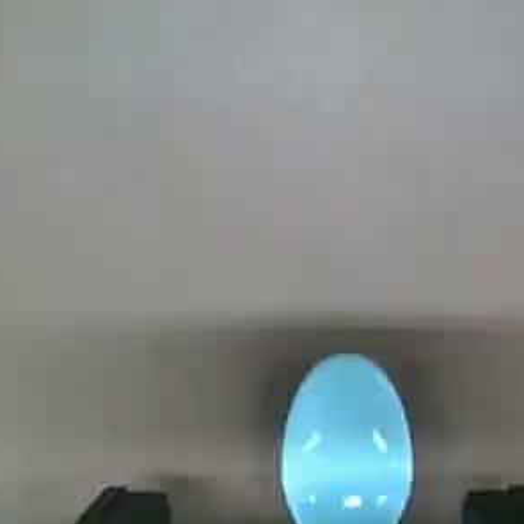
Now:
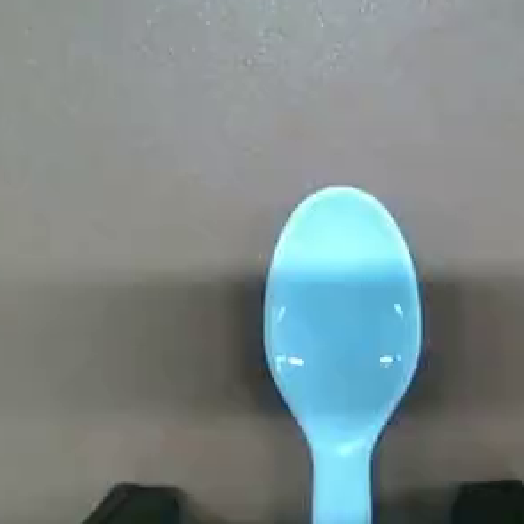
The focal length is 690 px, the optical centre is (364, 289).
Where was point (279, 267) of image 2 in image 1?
[294, 424]
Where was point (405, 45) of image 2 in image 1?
[395, 250]
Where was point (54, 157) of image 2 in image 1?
[114, 333]
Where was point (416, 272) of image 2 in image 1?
[403, 426]
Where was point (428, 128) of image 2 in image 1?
[413, 314]
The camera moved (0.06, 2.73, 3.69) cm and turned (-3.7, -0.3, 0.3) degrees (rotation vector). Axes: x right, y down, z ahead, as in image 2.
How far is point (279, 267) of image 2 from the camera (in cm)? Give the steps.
In image 1: (294, 424)
Lens distortion: small
Without the rotation = (294, 424) rotated by (3.7, 0.3, -0.3) degrees = (299, 379)
Shift in y = 379 − 267 = 112 px
Pixels from centre = 379 − 289 = 90 px
Depth = (focal length × move down − pixels from centre × move ahead) / shift = (690 × 2.73 − 90 × 3.69) / 112 = (1883.7 − 332.1) / 112 = 1551.6 / 112 = 13.9 cm
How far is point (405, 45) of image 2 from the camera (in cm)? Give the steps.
In image 1: (395, 250)
Lens distortion: small
Without the rotation = (395, 250) rotated by (3.7, 0.3, -0.3) degrees = (398, 205)
Shift in y = 205 − 45 = 160 px
Pixels from centre = 205 − 289 = -84 px
Depth = (focal length × move down − pixels from centre × move ahead) / shift = (690 × 2.73 − (-84) × 3.69) / 160 = (1883.7 − (-309.96)) / 160 = 2193.66 / 160 = 13.7 cm
